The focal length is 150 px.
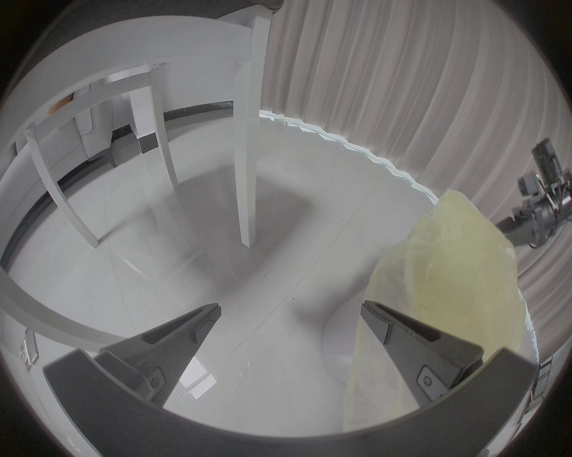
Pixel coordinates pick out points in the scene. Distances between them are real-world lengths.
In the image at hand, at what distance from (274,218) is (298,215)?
79 millimetres

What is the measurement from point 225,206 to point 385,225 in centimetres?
57.1

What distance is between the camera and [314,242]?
0.418m

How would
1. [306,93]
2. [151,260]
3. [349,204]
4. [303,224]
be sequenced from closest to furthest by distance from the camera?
[151,260]
[303,224]
[349,204]
[306,93]

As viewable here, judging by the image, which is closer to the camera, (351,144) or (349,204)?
(349,204)

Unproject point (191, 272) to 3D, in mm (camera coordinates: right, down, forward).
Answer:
(-213, 98, 305)

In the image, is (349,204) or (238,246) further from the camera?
(349,204)

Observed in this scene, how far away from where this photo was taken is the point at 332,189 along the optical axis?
612 mm

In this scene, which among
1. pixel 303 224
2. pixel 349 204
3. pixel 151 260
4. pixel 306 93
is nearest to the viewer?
pixel 151 260

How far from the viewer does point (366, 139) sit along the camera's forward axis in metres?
1.022

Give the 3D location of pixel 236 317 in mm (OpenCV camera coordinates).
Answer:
(-96, 172, 267)

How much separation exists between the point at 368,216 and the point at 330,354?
1.543 feet

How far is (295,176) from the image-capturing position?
62.5 centimetres

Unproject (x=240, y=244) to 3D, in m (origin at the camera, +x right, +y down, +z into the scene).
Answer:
(-0.116, 0.037, 0.377)

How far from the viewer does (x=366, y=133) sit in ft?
3.237

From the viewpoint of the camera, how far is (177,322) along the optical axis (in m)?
0.061

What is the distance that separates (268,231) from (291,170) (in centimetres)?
36.0

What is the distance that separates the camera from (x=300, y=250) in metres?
0.394

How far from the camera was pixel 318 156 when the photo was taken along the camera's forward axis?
2.684ft

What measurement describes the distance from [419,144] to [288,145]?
0.900 meters

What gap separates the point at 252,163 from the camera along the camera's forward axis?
0.221 meters

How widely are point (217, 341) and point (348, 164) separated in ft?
3.179

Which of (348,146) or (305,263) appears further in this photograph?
(348,146)
